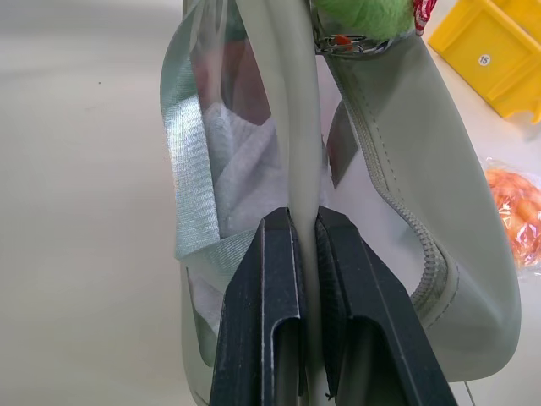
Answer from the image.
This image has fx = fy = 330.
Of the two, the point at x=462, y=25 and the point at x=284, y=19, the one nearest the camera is the point at x=284, y=19.
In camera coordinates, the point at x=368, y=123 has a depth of 11.8 cm.
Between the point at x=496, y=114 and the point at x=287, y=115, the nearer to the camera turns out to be the point at x=287, y=115.
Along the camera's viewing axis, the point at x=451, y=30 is 42.0 cm out.
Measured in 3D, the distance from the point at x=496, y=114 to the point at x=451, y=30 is 12.3 cm.
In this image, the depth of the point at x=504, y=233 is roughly 10.1 cm.
